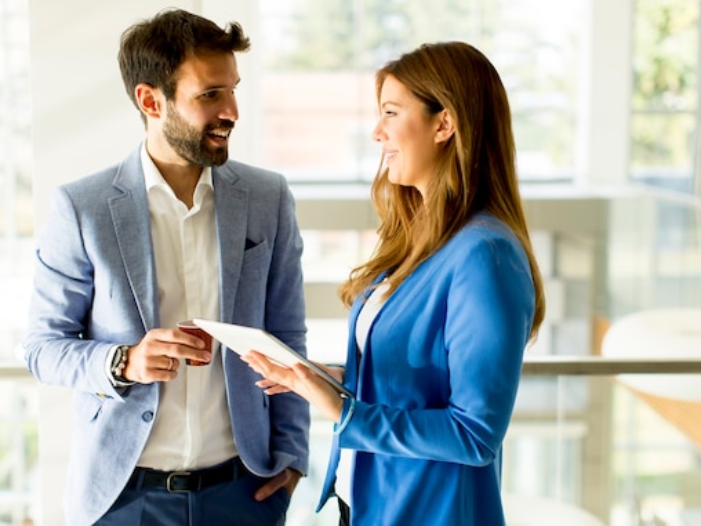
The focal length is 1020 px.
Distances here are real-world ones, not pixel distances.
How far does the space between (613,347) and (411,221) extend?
15.9ft

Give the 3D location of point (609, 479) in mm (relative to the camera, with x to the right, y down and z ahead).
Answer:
(742, 622, 2942)

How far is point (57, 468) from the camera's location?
257 centimetres

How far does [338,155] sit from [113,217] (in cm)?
1140

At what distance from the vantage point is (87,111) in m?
2.56

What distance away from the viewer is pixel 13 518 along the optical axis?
2531 mm

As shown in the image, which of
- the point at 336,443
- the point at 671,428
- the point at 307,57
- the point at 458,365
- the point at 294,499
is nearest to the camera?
the point at 458,365

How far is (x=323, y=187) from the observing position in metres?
12.8

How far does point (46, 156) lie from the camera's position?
102 inches

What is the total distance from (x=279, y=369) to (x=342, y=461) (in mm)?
288

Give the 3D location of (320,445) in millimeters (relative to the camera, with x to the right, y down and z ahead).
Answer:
(-73, 445, 2486)

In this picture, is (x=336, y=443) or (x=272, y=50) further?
(x=272, y=50)

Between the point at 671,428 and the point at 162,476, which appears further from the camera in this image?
the point at 671,428

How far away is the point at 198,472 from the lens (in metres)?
1.86

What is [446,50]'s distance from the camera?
1613 mm

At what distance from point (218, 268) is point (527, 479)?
1189 millimetres

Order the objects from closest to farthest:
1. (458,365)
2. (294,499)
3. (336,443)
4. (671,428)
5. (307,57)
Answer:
(458,365)
(336,443)
(294,499)
(671,428)
(307,57)

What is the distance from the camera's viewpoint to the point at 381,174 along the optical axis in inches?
74.9

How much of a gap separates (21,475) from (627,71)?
39.0 ft

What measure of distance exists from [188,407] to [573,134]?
1232 cm

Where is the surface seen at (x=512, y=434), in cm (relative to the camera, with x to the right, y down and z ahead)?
(44, 46, 274)

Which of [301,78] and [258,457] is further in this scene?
[301,78]

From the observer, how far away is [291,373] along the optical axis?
1610 mm
